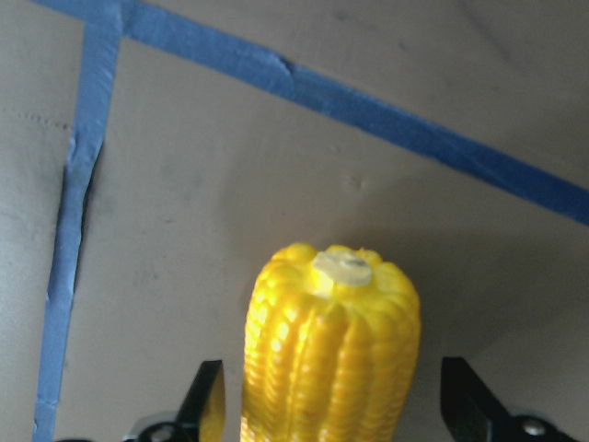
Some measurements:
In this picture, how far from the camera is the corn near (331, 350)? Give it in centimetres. 10.5 cm
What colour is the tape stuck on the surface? Blue.
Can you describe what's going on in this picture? A gripper's two dark fingertips sit on either side of an ear of corn, seen from above. The corn rests on a plain greyish-brown surface marked with strips of tape that meet near the top left. The picture is a little soft, and shadows fall across the surface on the right.
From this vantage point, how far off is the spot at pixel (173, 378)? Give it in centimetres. 18.0 cm
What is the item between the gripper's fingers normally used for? Corn is normally eaten as food, though this one could be a toy version meant for pretend play.
